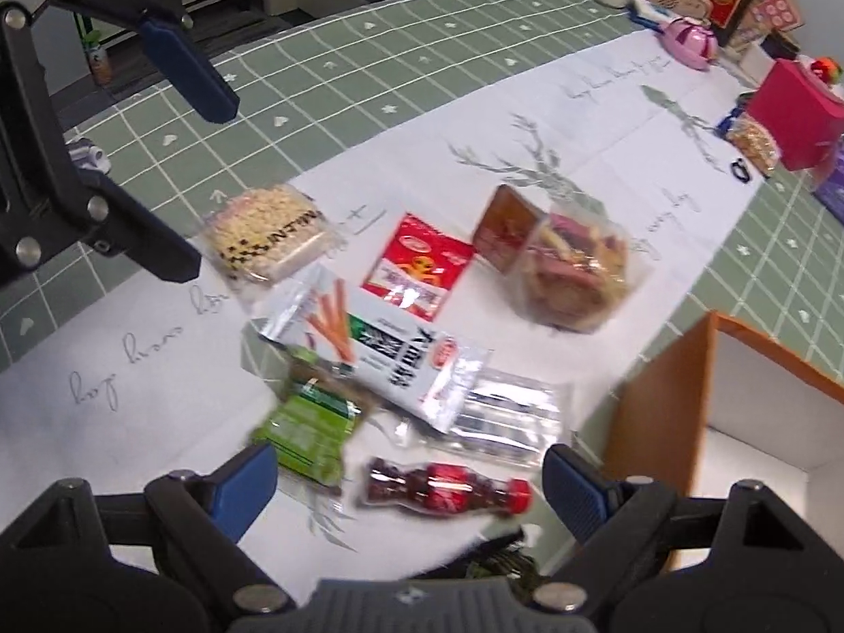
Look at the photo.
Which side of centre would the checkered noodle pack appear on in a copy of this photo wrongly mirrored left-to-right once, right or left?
Right
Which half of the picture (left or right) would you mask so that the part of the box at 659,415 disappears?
Right
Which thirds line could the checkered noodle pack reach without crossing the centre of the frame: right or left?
Left
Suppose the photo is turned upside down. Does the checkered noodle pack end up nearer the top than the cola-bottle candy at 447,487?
No
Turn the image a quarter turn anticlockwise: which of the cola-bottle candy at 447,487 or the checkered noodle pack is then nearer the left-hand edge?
The checkered noodle pack
